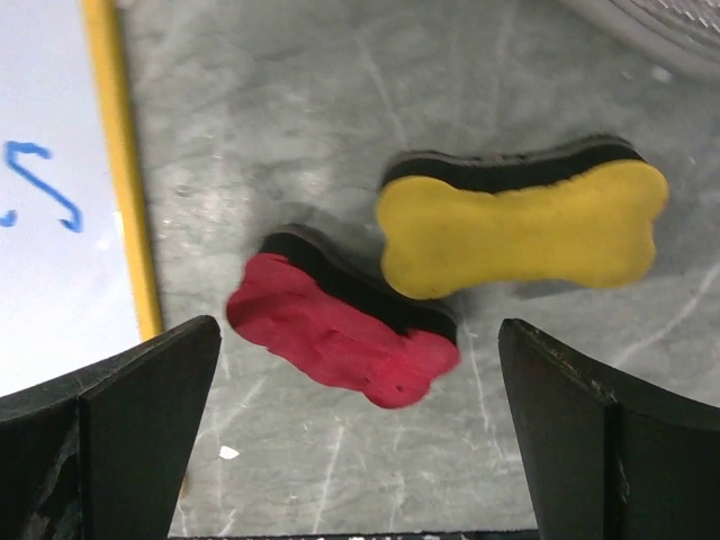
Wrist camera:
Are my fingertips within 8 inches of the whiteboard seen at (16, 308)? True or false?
True
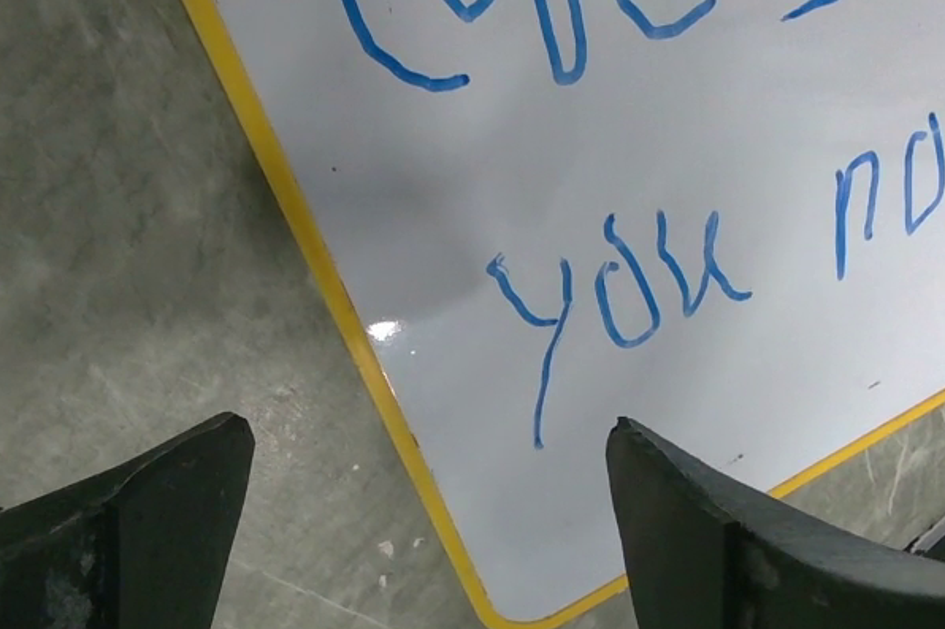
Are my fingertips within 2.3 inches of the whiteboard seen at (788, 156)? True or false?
False
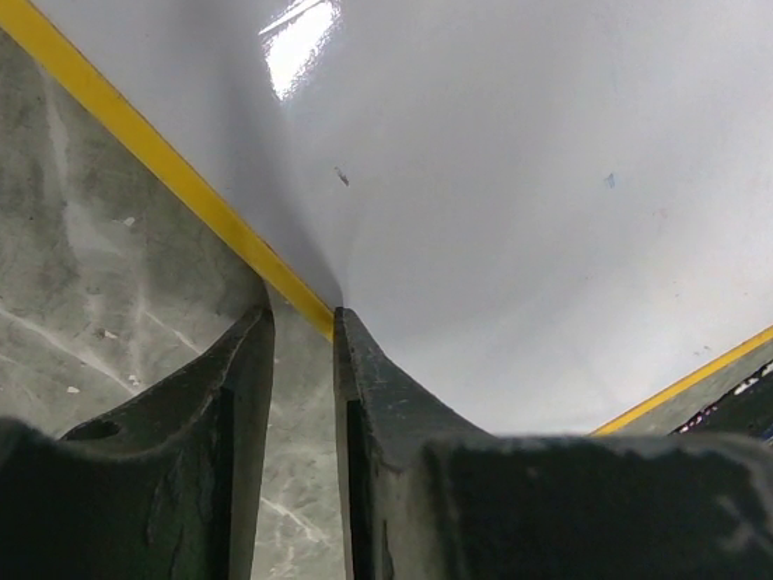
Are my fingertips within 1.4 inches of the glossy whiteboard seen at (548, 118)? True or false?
False
